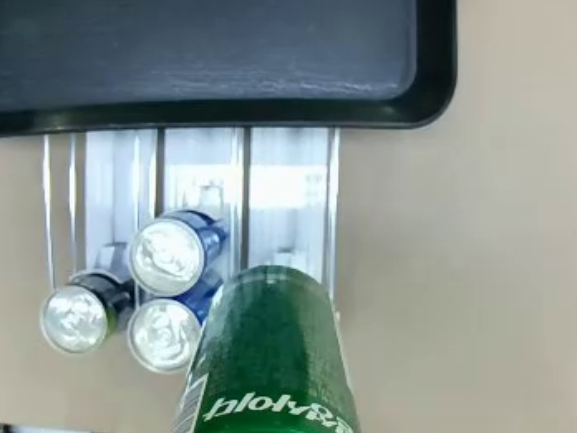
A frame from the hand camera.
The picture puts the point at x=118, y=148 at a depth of 51.8 cm.
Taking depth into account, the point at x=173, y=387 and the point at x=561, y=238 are 38.5 cm apart.
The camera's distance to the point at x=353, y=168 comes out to 51.7 cm.
